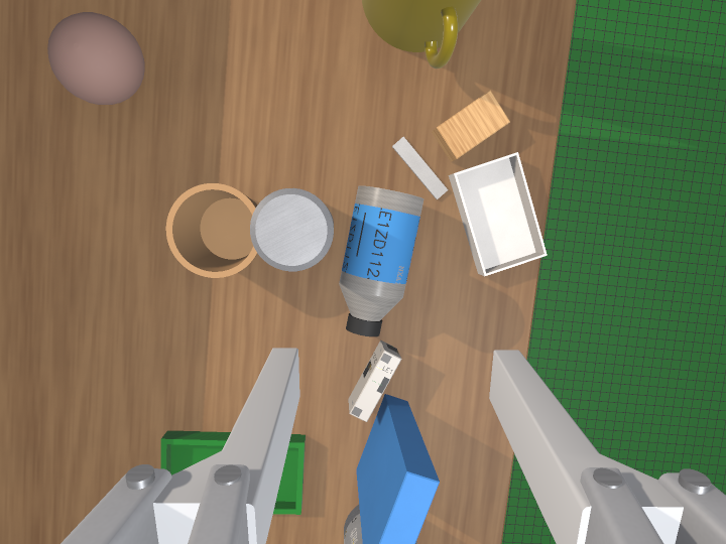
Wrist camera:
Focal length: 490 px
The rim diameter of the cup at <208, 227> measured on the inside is 2.4 inches.
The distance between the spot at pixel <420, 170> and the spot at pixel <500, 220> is 3.4 inches.
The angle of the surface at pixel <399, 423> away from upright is 0 degrees.
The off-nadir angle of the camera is 7 degrees.
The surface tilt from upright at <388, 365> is 90 degrees.
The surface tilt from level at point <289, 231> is 0 degrees.
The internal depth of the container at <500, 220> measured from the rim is 0.7 inches.
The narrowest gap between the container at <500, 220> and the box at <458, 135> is 0.4 inches.
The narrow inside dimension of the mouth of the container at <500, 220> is 2.2 inches.
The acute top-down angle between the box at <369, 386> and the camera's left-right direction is 62 degrees.
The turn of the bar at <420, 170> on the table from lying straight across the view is 49 degrees.
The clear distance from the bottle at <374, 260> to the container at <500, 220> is 1.3 inches.
